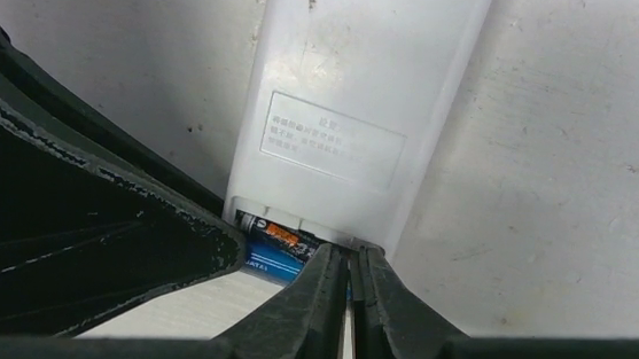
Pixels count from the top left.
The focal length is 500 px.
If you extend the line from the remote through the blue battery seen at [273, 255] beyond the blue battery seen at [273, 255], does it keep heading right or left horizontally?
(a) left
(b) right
a
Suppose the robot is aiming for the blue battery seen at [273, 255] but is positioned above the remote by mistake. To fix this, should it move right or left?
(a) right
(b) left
b
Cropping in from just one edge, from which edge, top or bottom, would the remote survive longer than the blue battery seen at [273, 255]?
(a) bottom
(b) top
a
